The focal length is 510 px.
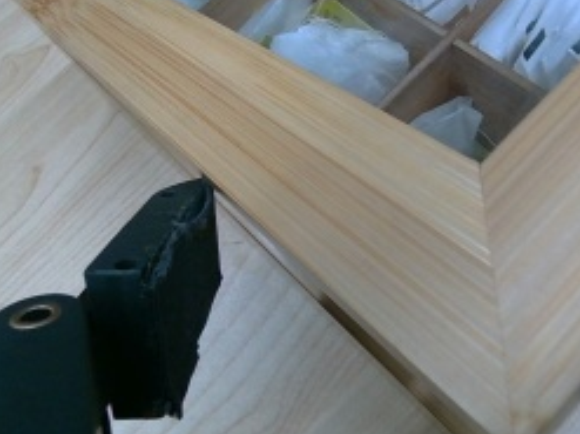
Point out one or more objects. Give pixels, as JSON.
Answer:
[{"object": "lid", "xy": [398, 193]}]

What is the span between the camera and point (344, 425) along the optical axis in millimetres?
179

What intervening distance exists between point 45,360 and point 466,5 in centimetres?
14.9

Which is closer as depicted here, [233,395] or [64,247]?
[233,395]

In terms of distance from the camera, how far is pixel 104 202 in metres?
0.24

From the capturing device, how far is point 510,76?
133 millimetres

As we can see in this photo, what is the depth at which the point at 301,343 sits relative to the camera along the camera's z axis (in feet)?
0.64

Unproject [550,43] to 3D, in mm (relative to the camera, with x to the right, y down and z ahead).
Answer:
(72, -48, 136)

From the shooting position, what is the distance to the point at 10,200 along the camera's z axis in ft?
0.83

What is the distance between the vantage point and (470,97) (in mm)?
146

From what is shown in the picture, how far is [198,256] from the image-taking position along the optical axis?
3.70 inches

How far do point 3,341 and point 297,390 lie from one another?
0.13 metres

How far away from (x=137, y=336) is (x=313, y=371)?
12.2cm

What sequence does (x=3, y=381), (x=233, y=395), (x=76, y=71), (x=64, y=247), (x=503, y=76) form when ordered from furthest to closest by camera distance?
(x=76, y=71)
(x=64, y=247)
(x=233, y=395)
(x=503, y=76)
(x=3, y=381)

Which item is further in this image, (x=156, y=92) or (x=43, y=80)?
(x=43, y=80)

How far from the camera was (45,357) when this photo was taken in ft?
0.22

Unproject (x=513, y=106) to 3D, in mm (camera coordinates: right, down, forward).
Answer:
(62, -31, 138)

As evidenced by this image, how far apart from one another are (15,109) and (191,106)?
0.664 ft
